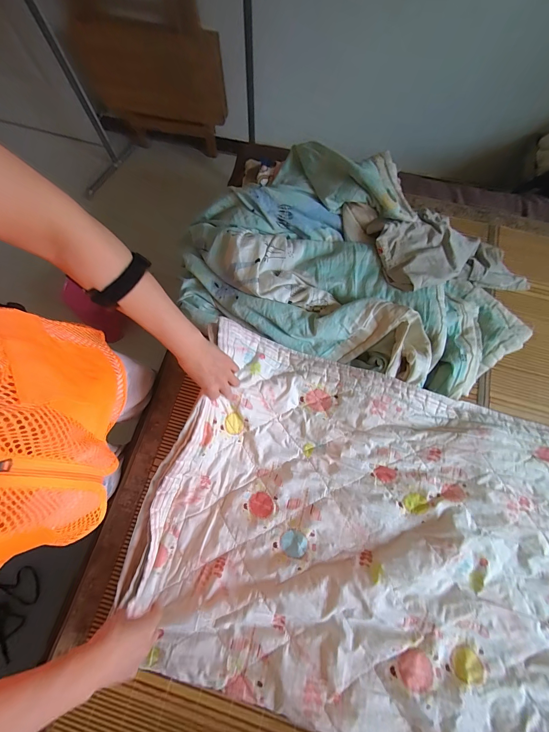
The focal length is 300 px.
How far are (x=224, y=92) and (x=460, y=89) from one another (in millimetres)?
942

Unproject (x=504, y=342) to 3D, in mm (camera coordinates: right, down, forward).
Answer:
(526, -53, 692)

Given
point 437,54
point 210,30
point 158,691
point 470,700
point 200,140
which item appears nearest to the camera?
point 470,700

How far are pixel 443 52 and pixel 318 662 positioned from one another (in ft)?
4.357

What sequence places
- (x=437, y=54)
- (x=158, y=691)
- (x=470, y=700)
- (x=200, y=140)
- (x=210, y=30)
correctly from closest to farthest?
1. (x=470, y=700)
2. (x=158, y=691)
3. (x=437, y=54)
4. (x=210, y=30)
5. (x=200, y=140)

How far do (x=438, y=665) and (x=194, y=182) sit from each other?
6.693ft

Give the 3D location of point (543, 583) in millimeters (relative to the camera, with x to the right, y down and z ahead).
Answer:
(490, 397, 551)

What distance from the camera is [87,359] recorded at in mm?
444

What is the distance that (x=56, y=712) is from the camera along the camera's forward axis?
312 millimetres

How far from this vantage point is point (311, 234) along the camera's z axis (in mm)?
735

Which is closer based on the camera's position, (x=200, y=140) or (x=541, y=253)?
(x=541, y=253)

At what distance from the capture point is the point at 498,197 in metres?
0.917

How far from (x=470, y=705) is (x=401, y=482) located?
13.53 inches

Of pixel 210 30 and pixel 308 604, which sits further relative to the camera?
pixel 210 30

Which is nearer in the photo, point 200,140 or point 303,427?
point 303,427

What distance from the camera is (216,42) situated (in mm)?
1146

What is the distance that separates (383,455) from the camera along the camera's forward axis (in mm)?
624

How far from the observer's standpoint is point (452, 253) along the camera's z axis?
27.28 inches

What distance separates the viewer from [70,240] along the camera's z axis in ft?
0.978

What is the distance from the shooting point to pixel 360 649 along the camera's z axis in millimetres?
516

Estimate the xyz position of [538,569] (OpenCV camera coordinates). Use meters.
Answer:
(0.487, 0.374, 0.556)

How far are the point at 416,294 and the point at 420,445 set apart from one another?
1.066 feet

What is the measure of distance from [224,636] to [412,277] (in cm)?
79.7
